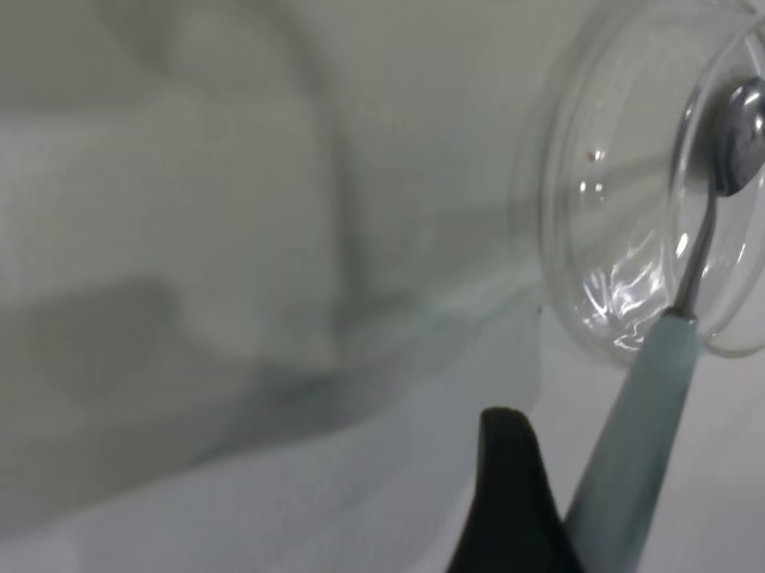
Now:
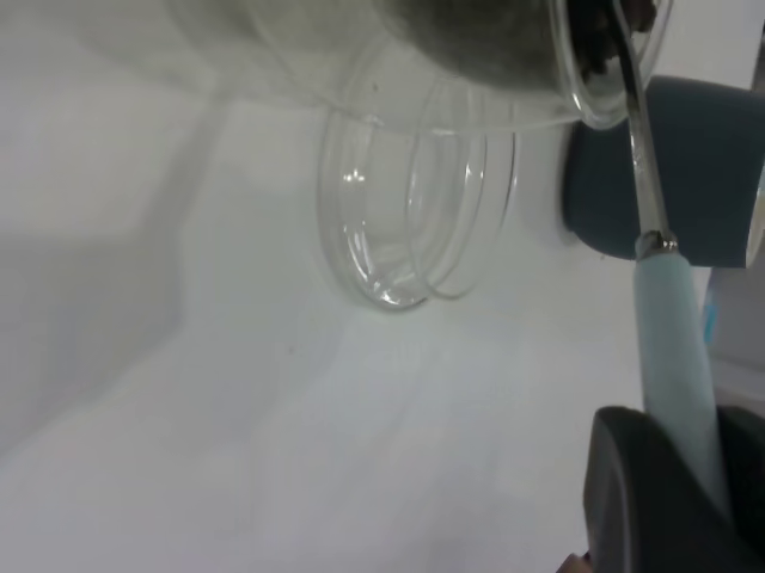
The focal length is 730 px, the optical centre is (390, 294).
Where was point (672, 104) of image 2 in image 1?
out of view
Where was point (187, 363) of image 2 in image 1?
[397, 332]
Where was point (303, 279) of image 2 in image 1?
[543, 216]
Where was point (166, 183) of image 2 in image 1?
[344, 102]
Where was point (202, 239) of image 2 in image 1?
[400, 173]
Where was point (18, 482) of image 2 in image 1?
[202, 484]
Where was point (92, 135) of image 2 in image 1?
[237, 46]
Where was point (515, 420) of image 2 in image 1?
out of view
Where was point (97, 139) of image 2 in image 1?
[244, 51]
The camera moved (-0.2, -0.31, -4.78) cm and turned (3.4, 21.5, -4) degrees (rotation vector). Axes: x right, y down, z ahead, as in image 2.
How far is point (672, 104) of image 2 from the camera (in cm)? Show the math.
Same point in image 1: out of view, so can't triangulate
Depth by eye ~ 34.6 cm
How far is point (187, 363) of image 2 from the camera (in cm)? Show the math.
Same point in image 1: (397, 332)
Lens distortion: small
Corrected for the turn = (397, 332) rotated by (-3.4, -21.5, 4) degrees = (105, 371)
Shift in x = 105 - 187 = -82 px
Pixels from centre = 105 - 390 = -285 px
Depth = (focal length * move right - pixels from centre * move ahead) / shift = (730 * (-0.2) - (-285) * (-4.78)) / (-82) = (-146 - 1362.3) / (-82) = -1508.3 / (-82) = 18.4 cm
